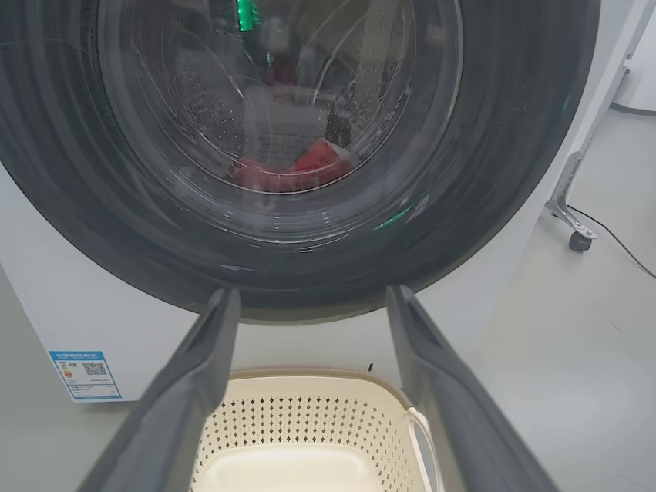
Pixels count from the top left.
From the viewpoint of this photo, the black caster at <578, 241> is 106.6 cm away.
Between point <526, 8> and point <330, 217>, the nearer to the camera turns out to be point <526, 8>.
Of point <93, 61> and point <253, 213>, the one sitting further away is point <253, 213>.
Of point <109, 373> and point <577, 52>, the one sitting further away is point <109, 373>.
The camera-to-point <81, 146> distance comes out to 31.5 cm.
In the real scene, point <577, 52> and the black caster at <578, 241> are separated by 93.1 cm, point to point.
